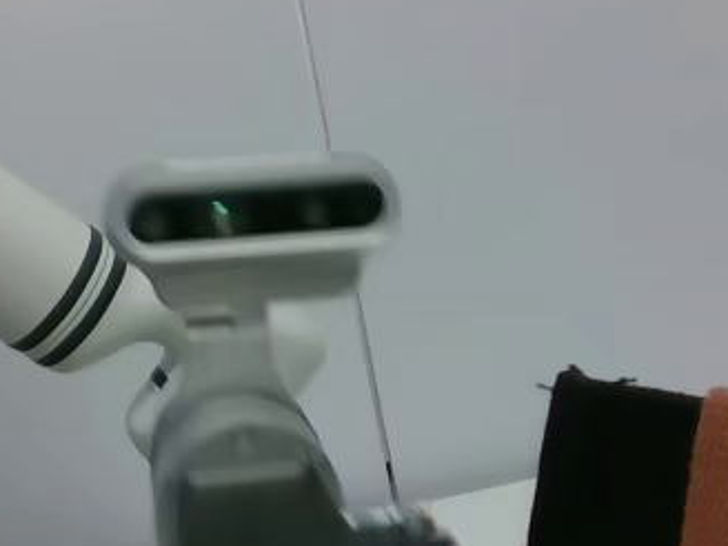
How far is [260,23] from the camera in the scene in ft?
2.702

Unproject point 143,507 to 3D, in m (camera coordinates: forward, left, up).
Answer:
(0.856, 0.142, -0.151)

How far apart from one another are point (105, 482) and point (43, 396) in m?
0.068

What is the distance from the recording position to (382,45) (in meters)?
0.835

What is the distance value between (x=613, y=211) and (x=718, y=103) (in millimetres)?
94

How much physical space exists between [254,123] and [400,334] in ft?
0.536

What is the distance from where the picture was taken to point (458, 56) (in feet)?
2.765

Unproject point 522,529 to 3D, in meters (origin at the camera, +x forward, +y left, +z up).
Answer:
(0.776, -0.092, -0.149)

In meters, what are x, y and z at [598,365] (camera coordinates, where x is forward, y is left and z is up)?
(0.885, -0.154, -0.061)

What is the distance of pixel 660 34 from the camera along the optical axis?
2.816ft

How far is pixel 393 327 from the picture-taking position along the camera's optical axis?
0.863 meters

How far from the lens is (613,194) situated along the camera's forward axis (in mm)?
869

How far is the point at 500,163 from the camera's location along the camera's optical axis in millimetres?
856

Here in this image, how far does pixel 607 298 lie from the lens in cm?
87.9

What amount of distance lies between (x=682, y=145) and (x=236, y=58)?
0.289m

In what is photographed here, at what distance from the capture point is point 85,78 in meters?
0.816

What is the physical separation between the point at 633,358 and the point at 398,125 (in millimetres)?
220

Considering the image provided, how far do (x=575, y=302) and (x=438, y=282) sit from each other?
0.092 m
